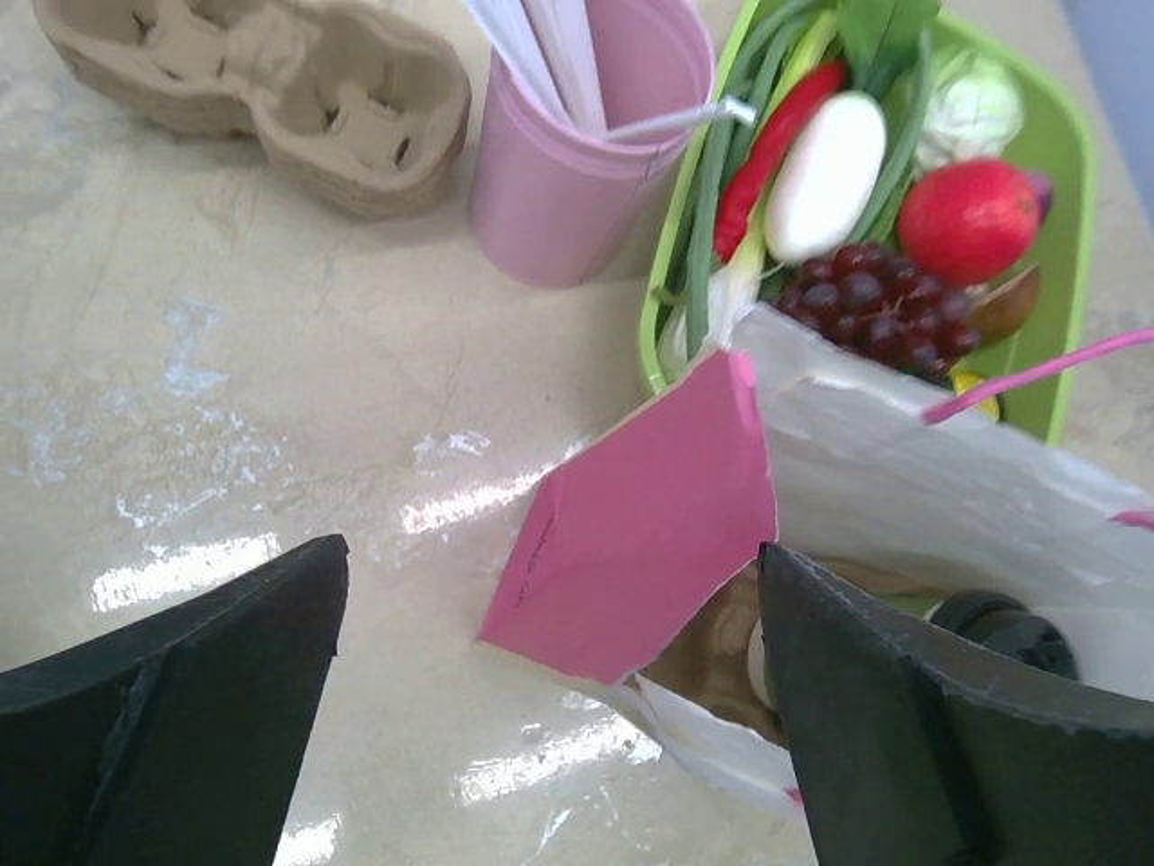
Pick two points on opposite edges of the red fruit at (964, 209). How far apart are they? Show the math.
Actual size ≈ 7.4 cm
Endpoints: (947, 167), (992, 278)
Apparent size = √((992 − 947)² + (278 − 167)²) = 120 px
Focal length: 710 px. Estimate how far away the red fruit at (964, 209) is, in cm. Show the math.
Distance from the camera = focal length × actual size / apparent size = 710 × 7.4 / 120 = 43.8 cm
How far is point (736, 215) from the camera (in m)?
0.409
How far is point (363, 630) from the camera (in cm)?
39.3
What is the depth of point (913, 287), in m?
0.410
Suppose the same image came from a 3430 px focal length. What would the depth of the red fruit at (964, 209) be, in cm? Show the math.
Distance from the camera = focal length × actual size / apparent size = 3430 × 7.4 / 120 = 211.5 cm
